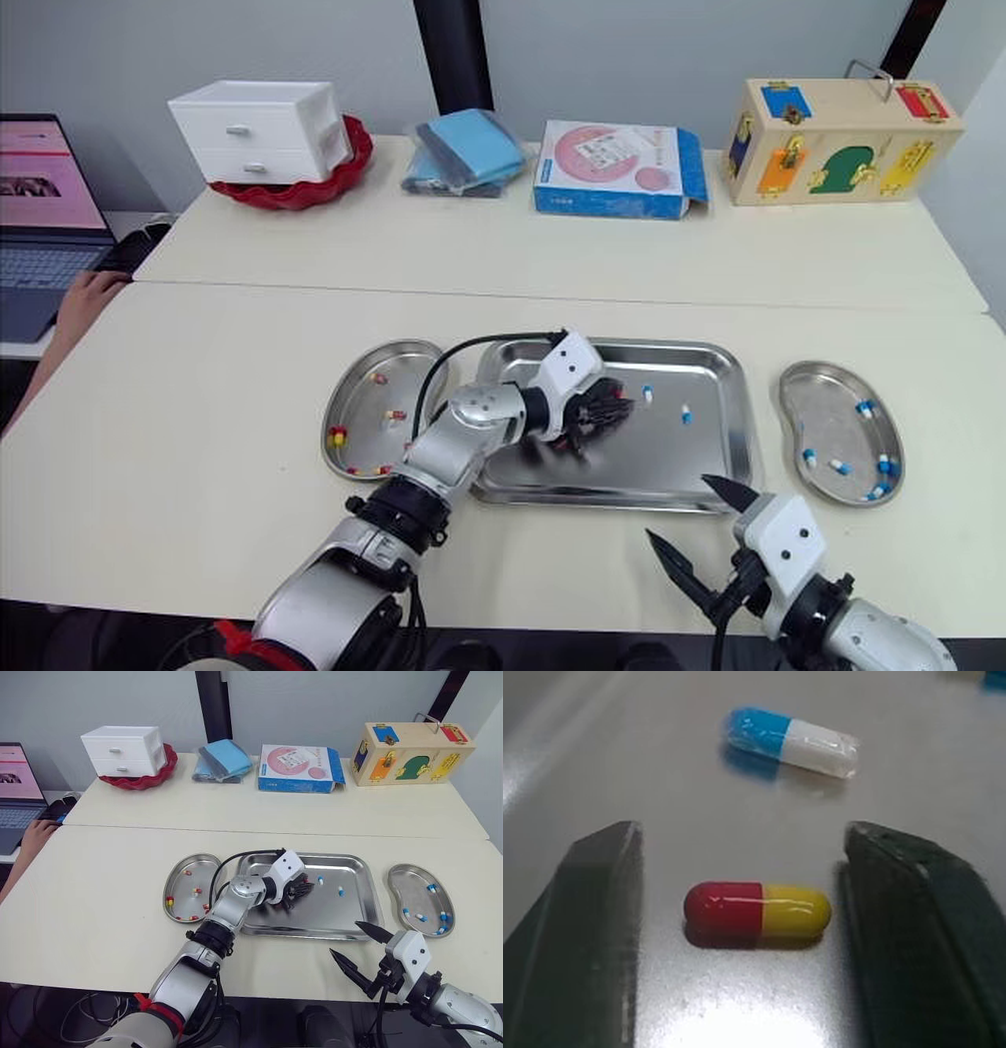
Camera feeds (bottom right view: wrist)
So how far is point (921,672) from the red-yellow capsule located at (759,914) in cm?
The distance is about 6.6 cm.

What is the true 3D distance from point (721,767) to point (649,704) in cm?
Looks like 2.0 cm.

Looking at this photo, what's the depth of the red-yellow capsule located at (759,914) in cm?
Estimated at 9.4 cm.

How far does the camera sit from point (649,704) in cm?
Close to 12.0 cm.

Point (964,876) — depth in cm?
Around 7.8 cm.

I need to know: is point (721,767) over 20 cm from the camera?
no

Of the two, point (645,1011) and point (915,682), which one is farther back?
Point (915,682) lies farther out.

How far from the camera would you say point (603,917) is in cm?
Approximately 7.1 cm.

